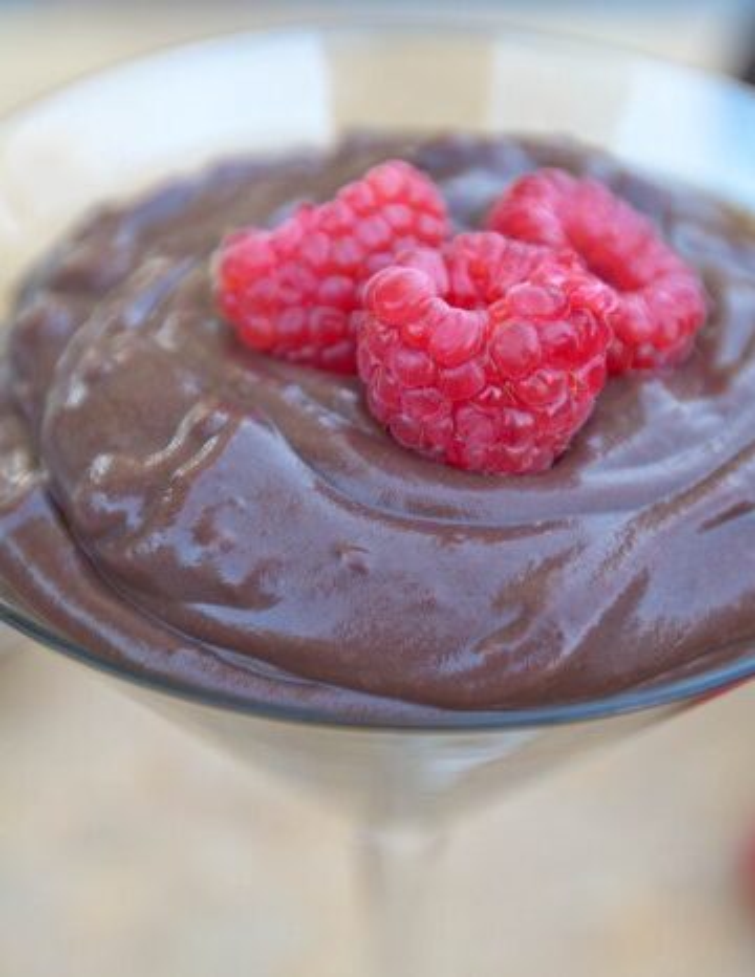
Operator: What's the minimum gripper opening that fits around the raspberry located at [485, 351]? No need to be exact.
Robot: 2 centimetres
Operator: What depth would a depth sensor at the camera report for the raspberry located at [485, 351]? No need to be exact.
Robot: 16 centimetres
